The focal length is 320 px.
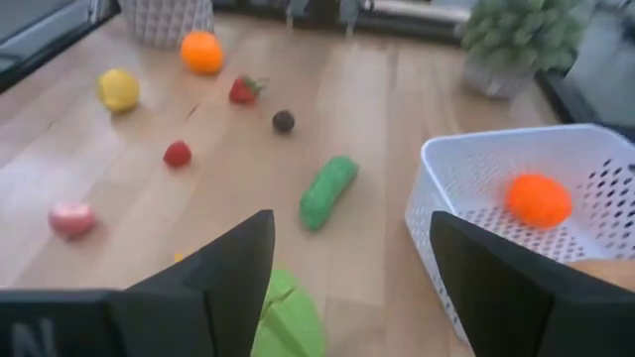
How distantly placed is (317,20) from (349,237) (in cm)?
42.8

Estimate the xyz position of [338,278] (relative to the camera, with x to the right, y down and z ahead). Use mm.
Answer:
(19, 84, 267)

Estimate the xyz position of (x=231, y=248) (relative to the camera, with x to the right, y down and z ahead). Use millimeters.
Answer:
(-20, 17, 76)

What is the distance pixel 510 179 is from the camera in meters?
0.32

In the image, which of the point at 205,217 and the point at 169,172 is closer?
the point at 205,217

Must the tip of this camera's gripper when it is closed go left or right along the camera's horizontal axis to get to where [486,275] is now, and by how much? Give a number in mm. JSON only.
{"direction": "right", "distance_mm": 29}

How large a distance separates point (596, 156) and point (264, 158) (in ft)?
1.06

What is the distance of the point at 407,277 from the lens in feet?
0.89

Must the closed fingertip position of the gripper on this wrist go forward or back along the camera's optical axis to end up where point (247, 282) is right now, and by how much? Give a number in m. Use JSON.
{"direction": "back", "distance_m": 0.026}

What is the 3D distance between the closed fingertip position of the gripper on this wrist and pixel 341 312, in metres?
0.16

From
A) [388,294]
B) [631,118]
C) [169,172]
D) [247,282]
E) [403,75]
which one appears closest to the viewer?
[247,282]

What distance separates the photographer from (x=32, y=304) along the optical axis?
35mm

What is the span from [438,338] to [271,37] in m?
0.49

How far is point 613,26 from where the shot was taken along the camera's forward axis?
115.36 inches

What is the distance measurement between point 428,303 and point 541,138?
181 millimetres

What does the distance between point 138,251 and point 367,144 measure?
0.844 ft

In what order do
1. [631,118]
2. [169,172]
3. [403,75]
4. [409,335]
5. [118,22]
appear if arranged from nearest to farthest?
[409,335]
[169,172]
[403,75]
[118,22]
[631,118]

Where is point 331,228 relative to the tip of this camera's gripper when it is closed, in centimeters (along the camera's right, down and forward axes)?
(0.4, 2.9, 18.8)

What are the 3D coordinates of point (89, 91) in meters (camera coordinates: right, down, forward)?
(-0.284, -0.106, 0.400)

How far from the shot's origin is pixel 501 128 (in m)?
0.42

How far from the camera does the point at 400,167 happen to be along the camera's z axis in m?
0.36

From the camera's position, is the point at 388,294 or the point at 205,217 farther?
the point at 205,217

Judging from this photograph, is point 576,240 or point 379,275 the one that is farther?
point 576,240

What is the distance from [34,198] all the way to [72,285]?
0.346 ft

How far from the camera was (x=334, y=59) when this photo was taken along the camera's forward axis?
0.50 meters

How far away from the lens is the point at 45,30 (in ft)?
1.57

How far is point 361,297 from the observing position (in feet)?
0.84
